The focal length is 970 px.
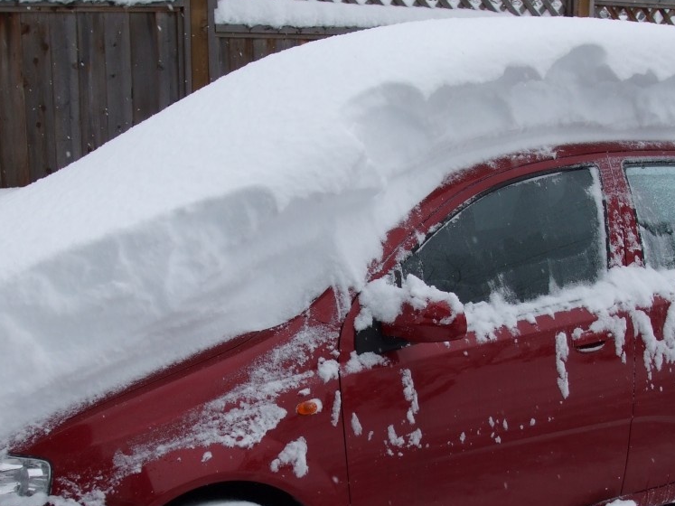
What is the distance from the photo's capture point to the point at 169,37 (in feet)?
23.0

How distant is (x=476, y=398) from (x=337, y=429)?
513mm

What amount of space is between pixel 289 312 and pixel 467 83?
0.99m

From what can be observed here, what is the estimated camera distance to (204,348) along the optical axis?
2818 mm

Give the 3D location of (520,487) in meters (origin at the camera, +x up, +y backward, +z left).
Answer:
(-0.80, -3.27, -0.62)

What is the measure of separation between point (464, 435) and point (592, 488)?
646 mm

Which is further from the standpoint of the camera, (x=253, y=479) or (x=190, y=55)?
(x=190, y=55)

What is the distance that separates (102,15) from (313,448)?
15.4ft

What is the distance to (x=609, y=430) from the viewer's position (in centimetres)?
342

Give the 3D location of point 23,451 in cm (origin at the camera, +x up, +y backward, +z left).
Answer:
(-52, -255, 83)

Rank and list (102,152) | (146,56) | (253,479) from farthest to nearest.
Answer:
(146,56), (102,152), (253,479)

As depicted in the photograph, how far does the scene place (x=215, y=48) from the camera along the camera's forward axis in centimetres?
715

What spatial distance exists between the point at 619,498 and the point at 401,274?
1.27 meters

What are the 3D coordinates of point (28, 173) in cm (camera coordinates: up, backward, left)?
(53, -663, 209)

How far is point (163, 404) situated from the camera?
2691 millimetres

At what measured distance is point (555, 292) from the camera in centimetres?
337

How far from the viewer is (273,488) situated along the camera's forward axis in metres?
2.85

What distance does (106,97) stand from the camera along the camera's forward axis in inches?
270

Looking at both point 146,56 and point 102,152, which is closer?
point 102,152

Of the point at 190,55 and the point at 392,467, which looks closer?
the point at 392,467

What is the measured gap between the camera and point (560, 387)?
3301 millimetres

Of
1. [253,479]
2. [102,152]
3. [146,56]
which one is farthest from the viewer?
[146,56]

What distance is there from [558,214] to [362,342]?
0.92 m
